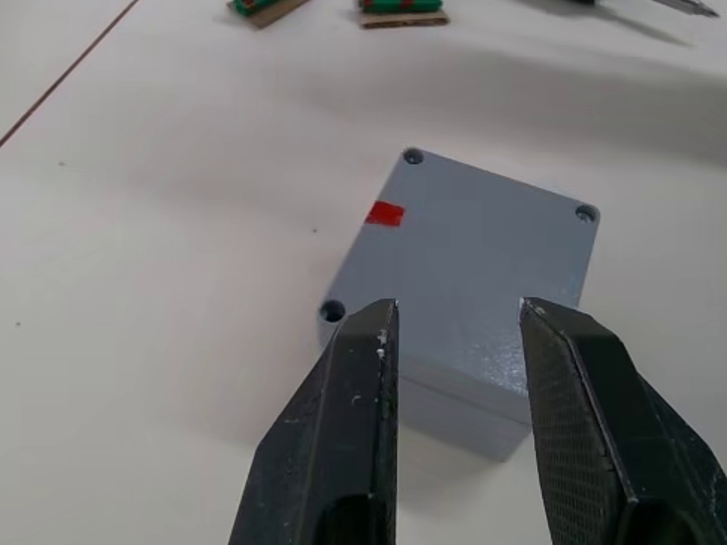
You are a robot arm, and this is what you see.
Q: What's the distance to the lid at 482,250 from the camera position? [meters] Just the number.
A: 0.178
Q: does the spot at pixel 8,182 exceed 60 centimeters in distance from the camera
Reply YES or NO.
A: NO.
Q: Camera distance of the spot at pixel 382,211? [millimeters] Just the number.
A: 186
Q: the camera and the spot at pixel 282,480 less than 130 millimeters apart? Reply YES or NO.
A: YES.
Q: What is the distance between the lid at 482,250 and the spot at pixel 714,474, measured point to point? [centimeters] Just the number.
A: 12.2
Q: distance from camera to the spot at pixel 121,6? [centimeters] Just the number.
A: 35.0
